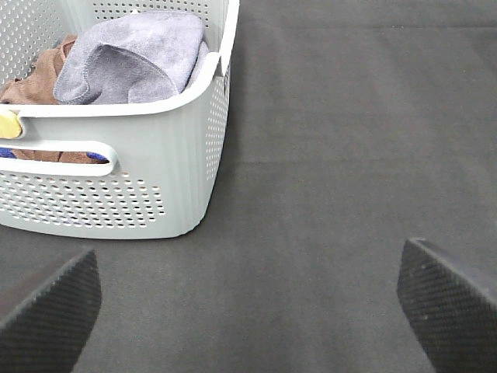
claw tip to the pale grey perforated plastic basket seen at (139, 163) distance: 0.195 m
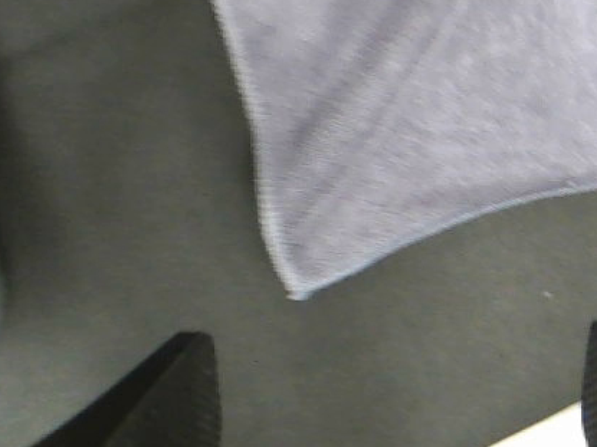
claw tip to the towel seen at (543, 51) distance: 0.225 m
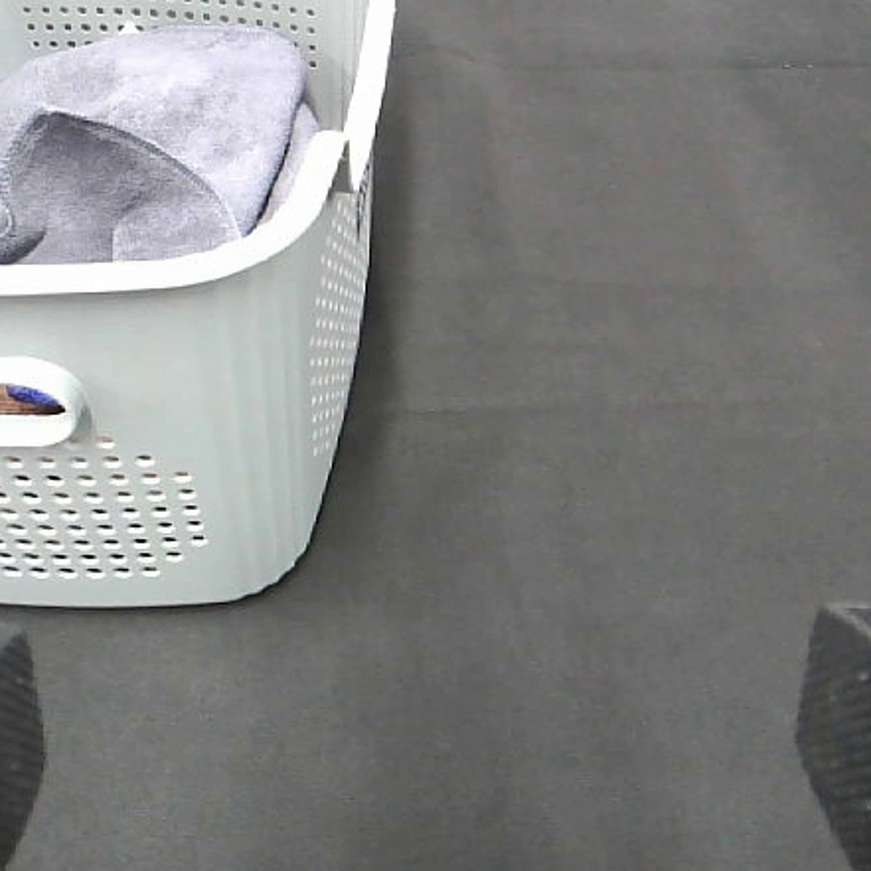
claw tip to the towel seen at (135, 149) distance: 0.358 m
